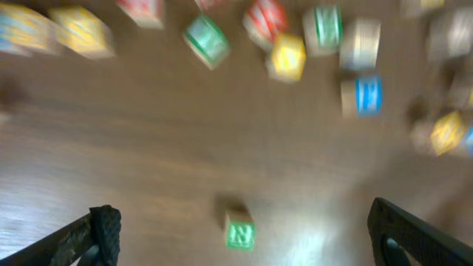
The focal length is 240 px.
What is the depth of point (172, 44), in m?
0.263
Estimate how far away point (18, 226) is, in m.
0.263
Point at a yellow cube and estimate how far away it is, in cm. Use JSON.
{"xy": [286, 61], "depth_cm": 26.4}
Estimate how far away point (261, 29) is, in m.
0.254
